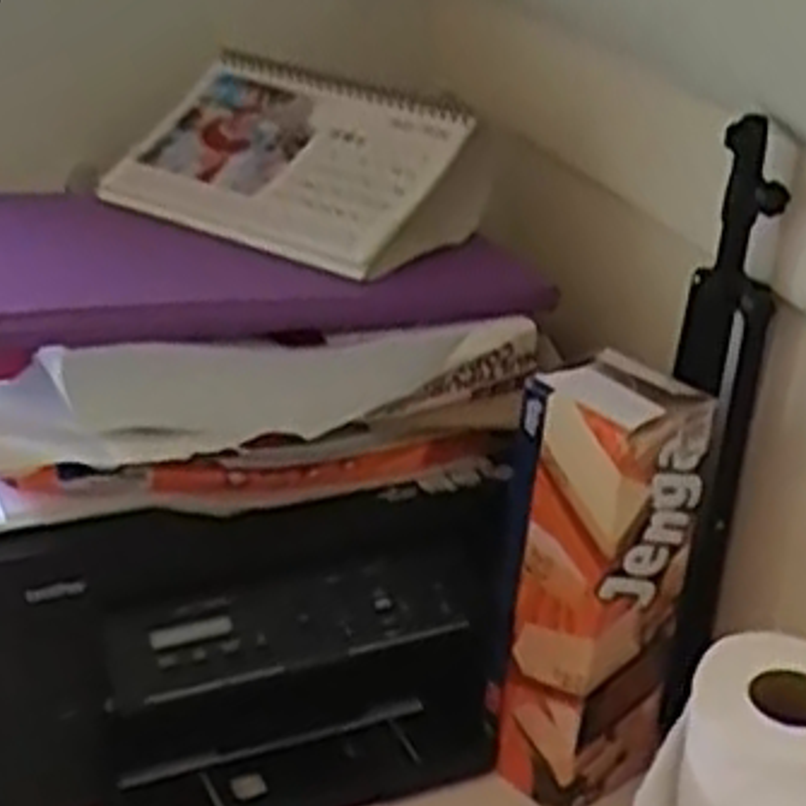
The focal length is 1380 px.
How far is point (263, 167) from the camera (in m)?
0.900
